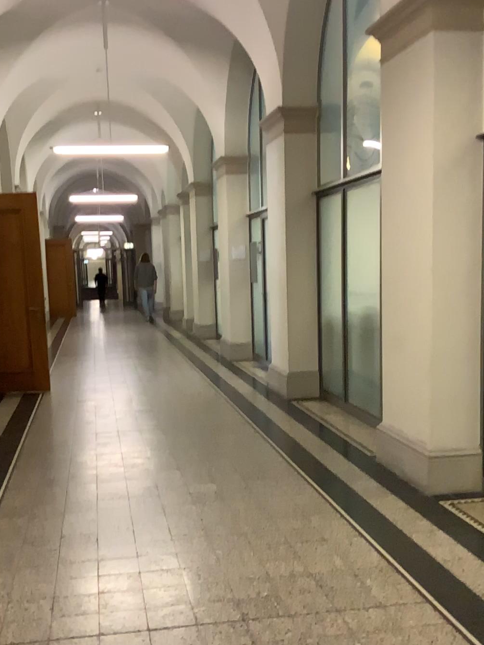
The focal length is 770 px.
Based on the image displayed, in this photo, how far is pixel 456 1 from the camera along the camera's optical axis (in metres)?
4.64

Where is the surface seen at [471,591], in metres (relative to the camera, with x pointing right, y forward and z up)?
(1.00, 3.34, -1.18)

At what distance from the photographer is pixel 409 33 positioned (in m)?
4.88

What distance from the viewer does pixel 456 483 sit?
473 centimetres

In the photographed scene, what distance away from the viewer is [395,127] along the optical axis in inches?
202

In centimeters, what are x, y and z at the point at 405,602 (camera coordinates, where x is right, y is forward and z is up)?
(70, 325, -120)

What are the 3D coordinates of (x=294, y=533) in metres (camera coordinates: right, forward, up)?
(0.28, 4.09, -1.14)

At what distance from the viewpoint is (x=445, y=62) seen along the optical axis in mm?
4681

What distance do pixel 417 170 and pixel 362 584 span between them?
2.63m

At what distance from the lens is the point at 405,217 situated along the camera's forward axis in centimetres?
503

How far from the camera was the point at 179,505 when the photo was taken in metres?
4.58

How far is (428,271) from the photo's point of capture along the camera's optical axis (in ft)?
15.7

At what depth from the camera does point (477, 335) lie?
194 inches
